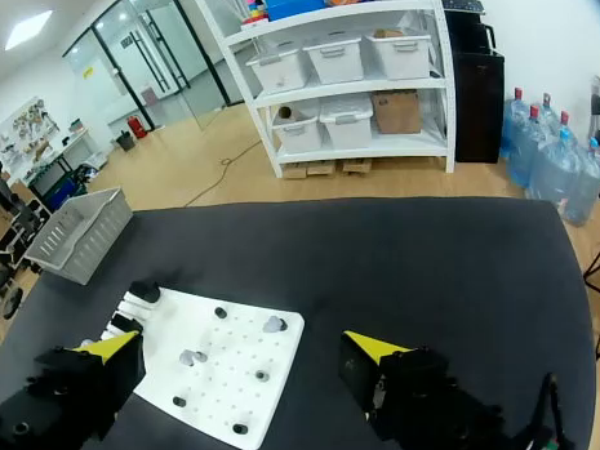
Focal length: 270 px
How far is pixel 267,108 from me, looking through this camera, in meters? about 1.652 m
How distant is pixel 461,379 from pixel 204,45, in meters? about 3.757 m
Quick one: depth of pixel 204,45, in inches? about 108.7 in
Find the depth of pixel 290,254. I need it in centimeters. about 35.9 cm
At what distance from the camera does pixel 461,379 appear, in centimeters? about 19.6 cm
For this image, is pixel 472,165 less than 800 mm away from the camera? no
